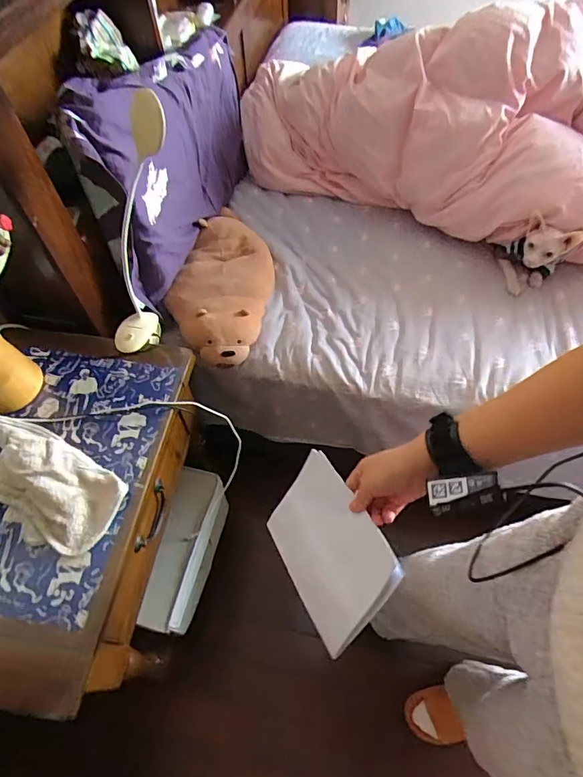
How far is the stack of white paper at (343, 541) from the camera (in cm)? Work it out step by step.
Edge pixels: (313, 449), (335, 659)
True span ≈ 26.9 cm
Span in pixels = √((335 - 313)² + (659 - 449)²) = 211 px
Focal length ≈ 450 px
Distance = focal length · true span / span in pixels = 450 · 26.9 / 211 = 57.4 cm
